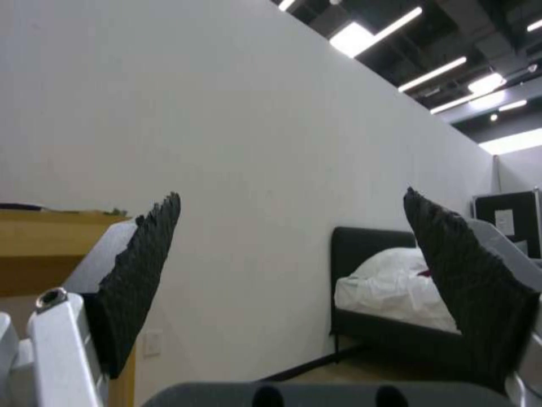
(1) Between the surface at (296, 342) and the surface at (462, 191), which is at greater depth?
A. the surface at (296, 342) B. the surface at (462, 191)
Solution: B.
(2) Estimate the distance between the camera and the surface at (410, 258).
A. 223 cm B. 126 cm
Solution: A.
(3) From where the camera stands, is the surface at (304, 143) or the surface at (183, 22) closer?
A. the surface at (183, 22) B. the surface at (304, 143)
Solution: A.
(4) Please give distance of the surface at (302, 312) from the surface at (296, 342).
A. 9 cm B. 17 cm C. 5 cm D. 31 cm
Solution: B.
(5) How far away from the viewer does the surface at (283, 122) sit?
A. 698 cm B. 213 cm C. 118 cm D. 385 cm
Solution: B.
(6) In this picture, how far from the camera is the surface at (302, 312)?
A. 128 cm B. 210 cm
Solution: B.
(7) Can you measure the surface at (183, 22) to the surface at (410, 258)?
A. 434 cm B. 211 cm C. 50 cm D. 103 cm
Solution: B.
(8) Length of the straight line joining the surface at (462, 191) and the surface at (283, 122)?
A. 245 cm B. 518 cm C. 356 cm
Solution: C.
